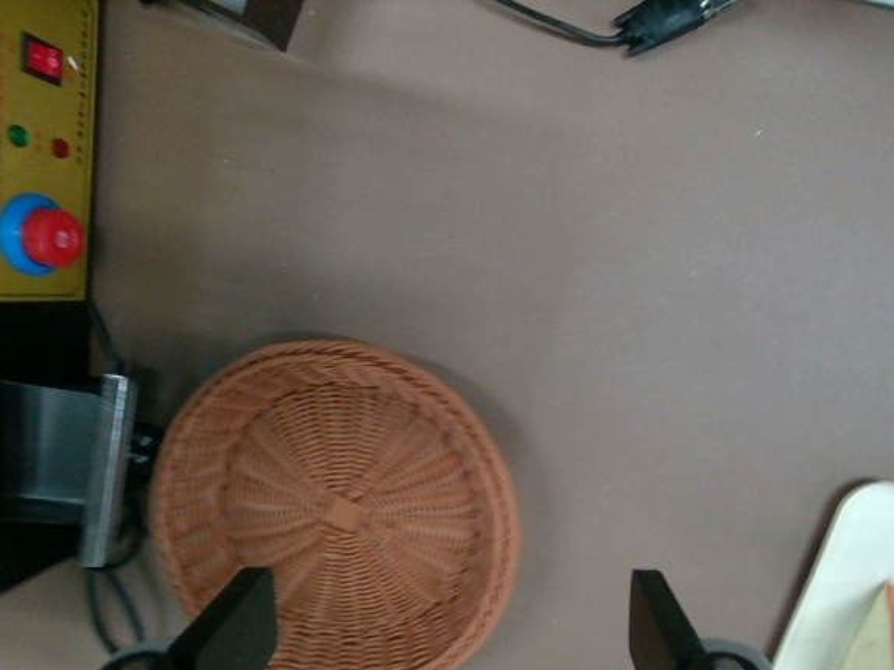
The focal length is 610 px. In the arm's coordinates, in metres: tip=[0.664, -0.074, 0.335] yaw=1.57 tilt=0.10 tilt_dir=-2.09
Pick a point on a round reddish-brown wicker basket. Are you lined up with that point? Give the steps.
Round reddish-brown wicker basket: at (335, 516)
Spot straight below the gripper: (522, 399)
Offset right in the image ≈ -0.155 m
Offset up in the image ≈ -0.096 m
Image right, in the arm's axes = (cos(yaw), sin(yaw)) = (cos(1.57), sin(1.57)) = (0.001, 1.000)
Image up, in the arm's axes = (-sin(yaw), cos(yaw)) = (-1.000, 0.001)
Move = offset right · image right + offset up · image up = -0.155 · (0.001, 1.000) + (-0.096) · (-1.000, 0.001) = (0.096, -0.155) m
New position = tip + move = (0.664, -0.074) + (0.096, -0.155) = (0.760, -0.229) m
Length of the move = √(0.096² + (-0.155)²) = 0.182 m
Lined up (within 0.02 m)? 0.182 ≥ 0.02, so no
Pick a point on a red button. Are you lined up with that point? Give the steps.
Red button: at (47, 234)
Spot straight below the gripper: (522, 399)
Offset right in the image ≈ -0.327 m
Offset up in the image ≈ 0.128 m
Image right, in the arm's axes = (cos(yaw), sin(yaw)) = (cos(1.57), sin(1.57)) = (0.001, 1.000)
Image up, in the arm's axes = (-sin(yaw), cos(yaw)) = (-1.000, 0.001)
Move = offset right · image right + offset up · image up = -0.327 · (0.001, 1.000) + 0.128 · (-1.000, 0.001) = (-0.128, -0.327) m
New position = tip + move = (0.664, -0.074) + (-0.128, -0.327) = (0.536, -0.401) m
Length of the move = √((-0.128)² + (-0.327)²) = 0.351 m
Lined up (within 0.02 m)? 0.351 ≥ 0.02, so no
